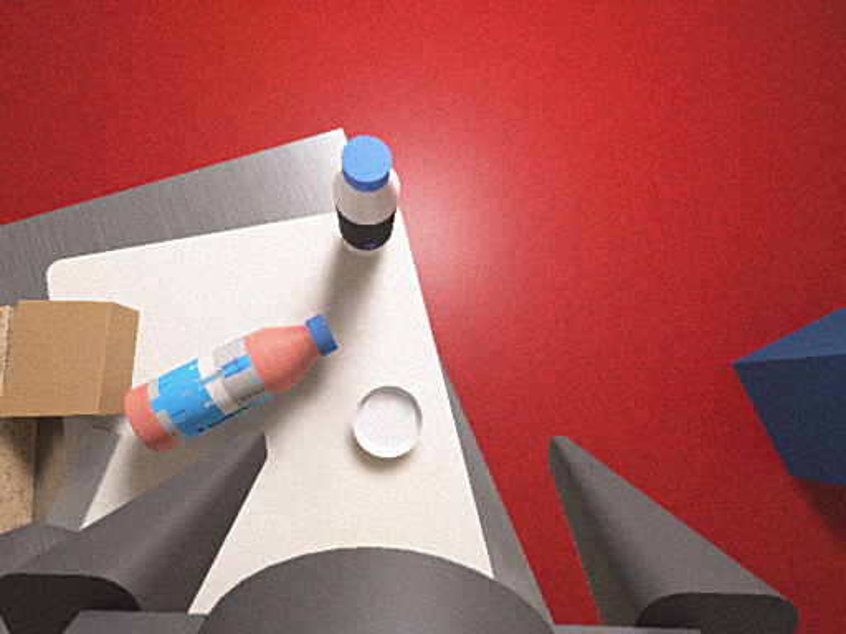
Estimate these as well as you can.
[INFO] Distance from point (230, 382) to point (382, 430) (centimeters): 11.8
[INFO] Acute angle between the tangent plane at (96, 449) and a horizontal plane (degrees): 0
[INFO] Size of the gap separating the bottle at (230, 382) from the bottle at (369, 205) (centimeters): 6.2
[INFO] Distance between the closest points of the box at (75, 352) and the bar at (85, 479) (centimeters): 0.8
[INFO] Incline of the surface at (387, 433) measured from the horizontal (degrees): 0
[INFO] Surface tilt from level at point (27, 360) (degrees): 0
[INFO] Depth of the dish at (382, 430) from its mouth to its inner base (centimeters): 0.8
